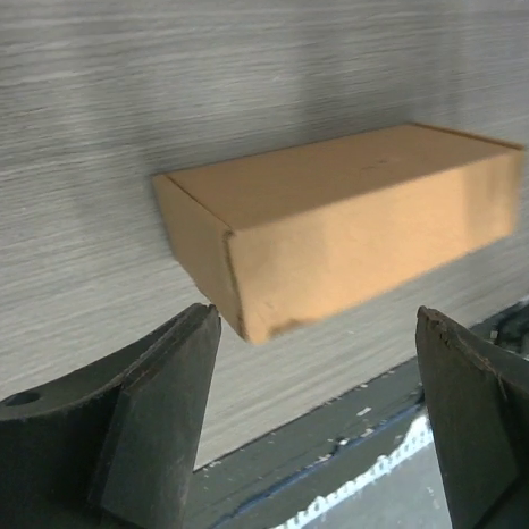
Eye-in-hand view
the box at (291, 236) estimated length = 19.0 centimeters
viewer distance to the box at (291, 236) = 18.1 centimeters
